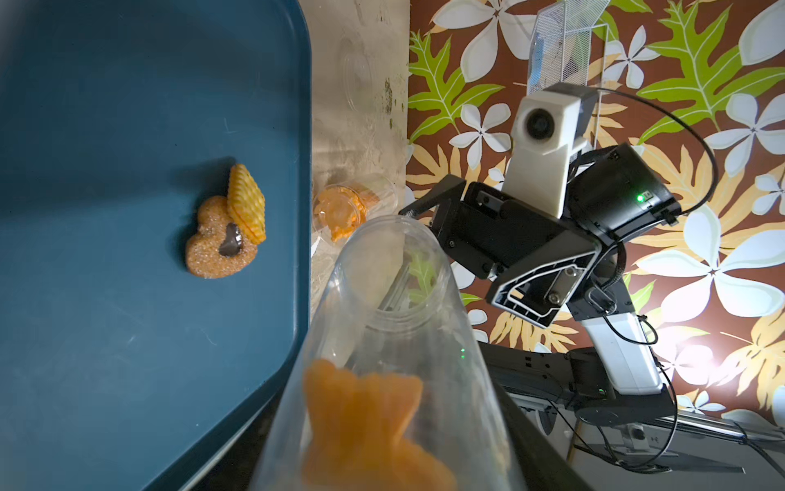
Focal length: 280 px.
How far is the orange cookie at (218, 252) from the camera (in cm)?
16.8
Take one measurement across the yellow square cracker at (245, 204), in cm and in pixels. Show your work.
Actual size ≈ 4.9 cm
Edges: (244, 166), (247, 238)
Size in the image = √((247 - 244)² + (238 - 166)²) = 72 px
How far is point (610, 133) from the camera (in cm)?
59.9
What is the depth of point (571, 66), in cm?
59.0
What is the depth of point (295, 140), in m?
0.247
